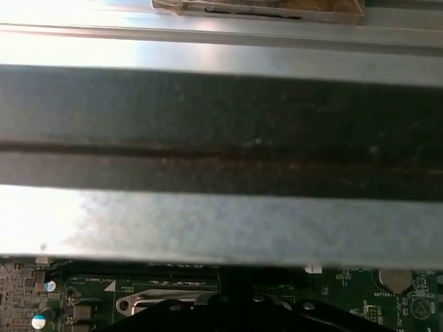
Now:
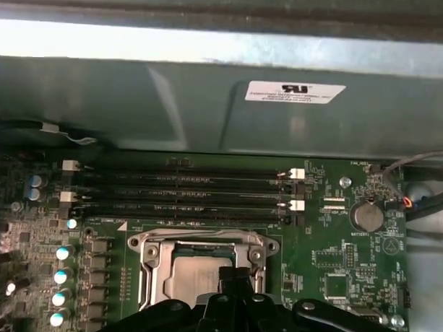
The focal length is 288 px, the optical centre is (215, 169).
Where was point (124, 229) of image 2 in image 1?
[112, 289]
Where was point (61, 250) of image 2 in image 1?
[38, 319]
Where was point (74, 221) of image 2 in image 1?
[52, 283]
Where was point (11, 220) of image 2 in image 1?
out of view
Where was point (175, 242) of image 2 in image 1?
hidden
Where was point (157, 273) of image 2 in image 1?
out of view
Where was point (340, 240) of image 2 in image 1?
[362, 302]
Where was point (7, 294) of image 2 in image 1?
out of view
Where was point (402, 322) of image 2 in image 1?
out of view
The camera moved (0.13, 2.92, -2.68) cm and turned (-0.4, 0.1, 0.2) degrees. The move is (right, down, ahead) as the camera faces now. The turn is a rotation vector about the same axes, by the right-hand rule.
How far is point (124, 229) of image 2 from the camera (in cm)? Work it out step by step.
Match in image 1: (112, 289)
Lens distortion: small
Without the rotation = (112, 289) rotated by (0.4, -0.1, -0.2) degrees = (112, 287)
Disparity in y = 287 − 229 = 58 px
Pixels from centre = 287 − 169 = 118 px
Depth = (focal length × move down − pixels from centre × move ahead) / disparity = (288 × 2.92 − 118 × (-2.68)) / 58 = (840.96 − (-316.24)) / 58 = 1157.2 / 58 = 20.0 cm
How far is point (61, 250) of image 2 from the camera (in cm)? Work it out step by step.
Match in image 1: (38, 319)
Lens distortion: small
Without the rotation = (38, 319) rotated by (0.4, -0.1, -0.2) degrees = (38, 317)
Disparity in y = 317 − 250 = 67 px
Pixels from centre = 317 − 169 = 148 px
Depth = (focal length × move down − pixels from centre × move ahead) / disparity = (288 × 2.92 − 148 × (-2.68)) / 67 = (840.96 − (-396.64)) / 67 = 1237.6 / 67 = 18.5 cm
